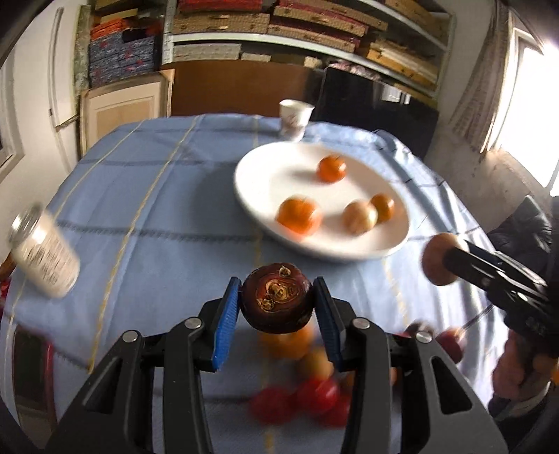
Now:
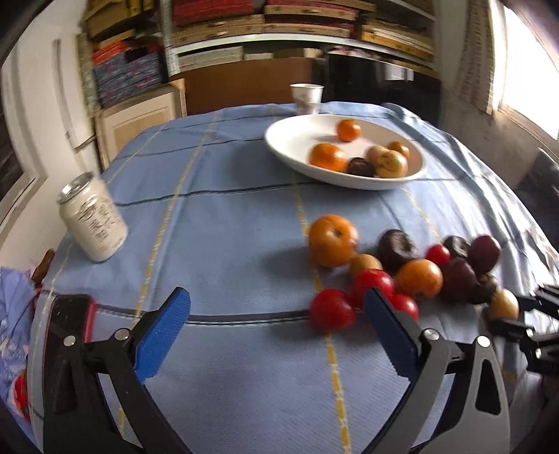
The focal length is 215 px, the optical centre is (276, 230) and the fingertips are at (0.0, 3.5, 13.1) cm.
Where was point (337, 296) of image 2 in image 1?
[281, 396]
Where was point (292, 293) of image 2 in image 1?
[239, 377]
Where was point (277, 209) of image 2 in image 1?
[233, 270]
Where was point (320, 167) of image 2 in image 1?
[288, 228]
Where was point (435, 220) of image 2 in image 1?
[406, 295]
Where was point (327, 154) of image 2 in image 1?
[298, 216]
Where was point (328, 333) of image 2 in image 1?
[269, 425]
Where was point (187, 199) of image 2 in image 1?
[140, 241]
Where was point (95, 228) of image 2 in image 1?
[44, 274]
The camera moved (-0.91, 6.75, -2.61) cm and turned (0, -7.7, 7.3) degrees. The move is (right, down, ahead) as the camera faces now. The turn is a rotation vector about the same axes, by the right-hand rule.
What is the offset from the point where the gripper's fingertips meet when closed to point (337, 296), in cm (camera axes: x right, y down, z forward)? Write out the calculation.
Match in image 1: (281, 396)
Lens distortion: too large to triangulate
Depth by eye ≈ 13.5 cm
Right of the camera ≈ 4.1 cm
Down from the camera ≈ 4.4 cm
Offset = (right, down, depth) − fingertips = (4.1, 4.4, 13.5) − (0.0, 3.5, 13.1) = (4.1, 0.9, 0.4) cm
If I closed now, would that point be between the fingertips? maybe
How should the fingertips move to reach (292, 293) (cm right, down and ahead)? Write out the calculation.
Match in image 1: (239, 377)
Lens distortion: too large to triangulate
Depth by eye ≈ 16.6 cm
Right of the camera ≈ 1.3 cm
Down from the camera ≈ 5.0 cm
Offset = (right, down, depth) − fingertips = (1.3, 5.0, 16.6) − (0.0, 3.5, 13.1) = (1.3, 1.5, 3.5) cm
If I closed now, would that point be between the fingertips? no
